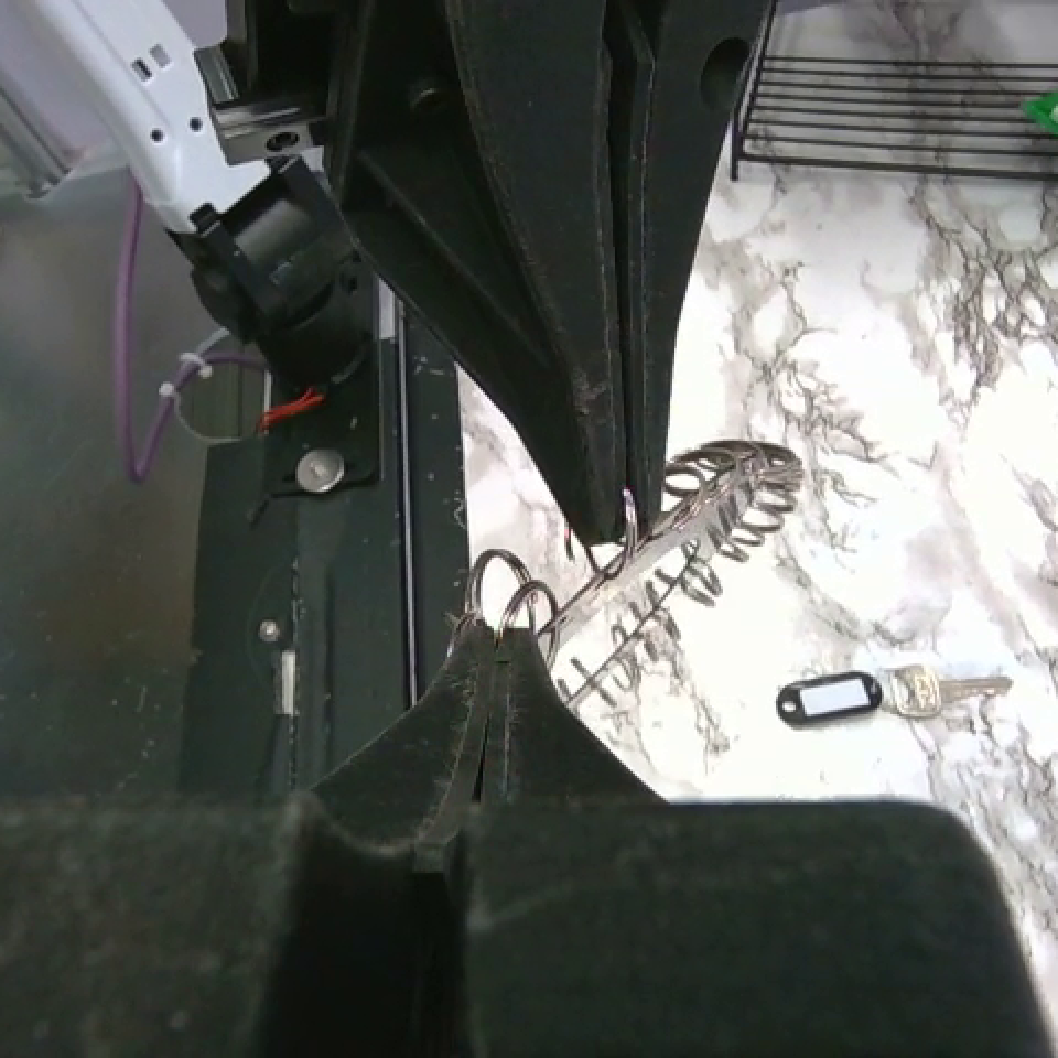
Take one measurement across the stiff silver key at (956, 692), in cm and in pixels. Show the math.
Real size ≈ 5.3 cm
Edge pixels: (884, 692), (1003, 692)
Size in pixels = 1003 - 884 = 119 px
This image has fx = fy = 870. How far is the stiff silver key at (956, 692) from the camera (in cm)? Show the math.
Distance from the camera = focal length · real size / size in pixels = 870 · 5.3 / 119 = 38.7 cm
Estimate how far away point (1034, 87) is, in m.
0.558
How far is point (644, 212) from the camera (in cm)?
12.4
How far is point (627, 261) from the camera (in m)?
0.128
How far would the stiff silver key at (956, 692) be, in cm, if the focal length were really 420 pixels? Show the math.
Distance from the camera = focal length · real size / size in pixels = 420 · 5.3 / 119 = 18.7 cm
